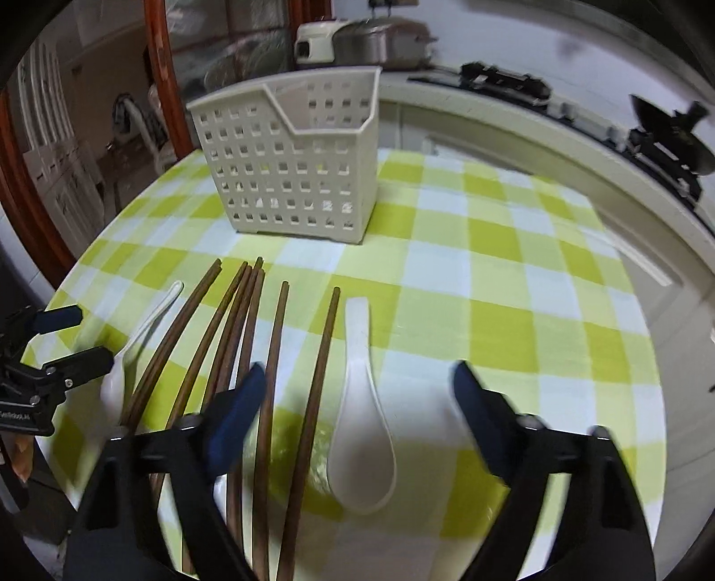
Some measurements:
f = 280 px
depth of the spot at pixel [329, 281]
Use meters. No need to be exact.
0.22 m
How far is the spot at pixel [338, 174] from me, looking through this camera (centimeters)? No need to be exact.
19 cm
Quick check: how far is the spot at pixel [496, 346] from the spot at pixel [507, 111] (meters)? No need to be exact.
0.39 m
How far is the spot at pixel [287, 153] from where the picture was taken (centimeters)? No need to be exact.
19 cm
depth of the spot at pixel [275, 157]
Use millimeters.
190 mm
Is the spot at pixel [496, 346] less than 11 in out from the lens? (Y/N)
Y
